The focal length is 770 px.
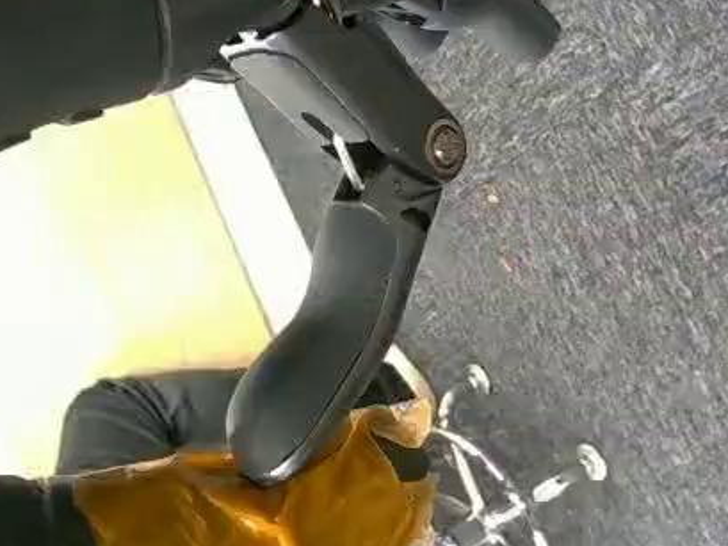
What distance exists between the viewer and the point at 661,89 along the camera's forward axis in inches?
18.46

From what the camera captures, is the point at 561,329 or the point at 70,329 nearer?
the point at 561,329

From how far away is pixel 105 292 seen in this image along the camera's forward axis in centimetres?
91.3

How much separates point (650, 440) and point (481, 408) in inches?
8.45

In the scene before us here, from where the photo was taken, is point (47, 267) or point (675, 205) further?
point (47, 267)

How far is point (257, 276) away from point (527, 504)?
452 mm

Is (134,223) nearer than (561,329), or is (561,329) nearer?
(561,329)

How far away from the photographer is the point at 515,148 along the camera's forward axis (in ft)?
1.975

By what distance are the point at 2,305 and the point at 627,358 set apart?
2.179 ft

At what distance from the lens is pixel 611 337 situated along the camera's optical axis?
1.910 ft

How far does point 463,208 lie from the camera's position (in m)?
0.688

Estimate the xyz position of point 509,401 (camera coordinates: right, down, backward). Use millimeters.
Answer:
(141, 122, -728)

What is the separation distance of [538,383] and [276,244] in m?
0.427

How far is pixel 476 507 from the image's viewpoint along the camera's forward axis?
29.50 inches

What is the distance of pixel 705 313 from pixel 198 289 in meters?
0.632

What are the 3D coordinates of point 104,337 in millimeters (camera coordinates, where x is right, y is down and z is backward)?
(-301, 74, -916)

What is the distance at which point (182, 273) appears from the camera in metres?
0.950

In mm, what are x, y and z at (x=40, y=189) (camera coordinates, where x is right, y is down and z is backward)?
(-360, -94, -874)

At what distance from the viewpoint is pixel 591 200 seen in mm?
550

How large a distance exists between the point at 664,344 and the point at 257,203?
1.886 feet

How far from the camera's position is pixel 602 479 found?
0.649 meters
